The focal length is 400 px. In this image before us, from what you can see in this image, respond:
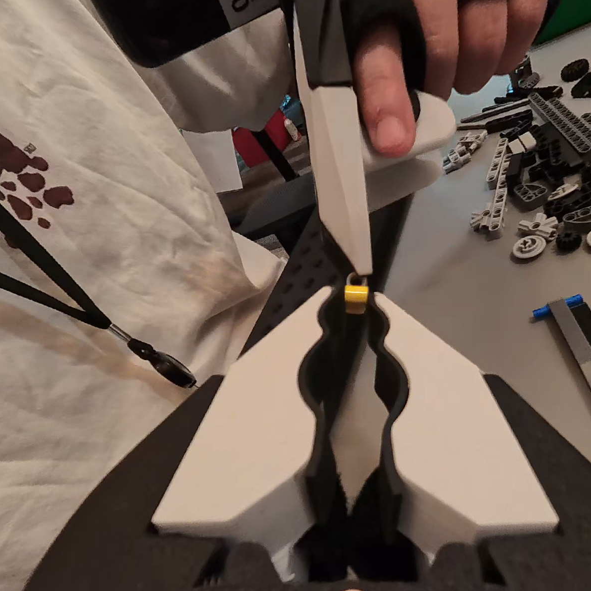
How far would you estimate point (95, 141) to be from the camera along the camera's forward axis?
0.33m

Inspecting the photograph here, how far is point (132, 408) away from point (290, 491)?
0.27m

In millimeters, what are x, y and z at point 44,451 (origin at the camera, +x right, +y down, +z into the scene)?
(-149, 98, 265)

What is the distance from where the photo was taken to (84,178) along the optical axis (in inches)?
12.46

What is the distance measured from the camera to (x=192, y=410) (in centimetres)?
8.8

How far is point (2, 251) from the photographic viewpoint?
279mm

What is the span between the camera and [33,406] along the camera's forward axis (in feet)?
0.88

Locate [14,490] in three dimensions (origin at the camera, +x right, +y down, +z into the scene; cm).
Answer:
(-15.7, 11.4, 24.9)

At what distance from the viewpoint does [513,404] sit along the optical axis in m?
0.08

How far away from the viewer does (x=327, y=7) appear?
5.91 inches

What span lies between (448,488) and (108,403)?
0.28 meters

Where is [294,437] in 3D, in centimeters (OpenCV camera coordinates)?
(0.0, 2.8, 7.7)

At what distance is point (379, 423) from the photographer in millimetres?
213

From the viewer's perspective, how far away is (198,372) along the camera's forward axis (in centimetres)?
32.8
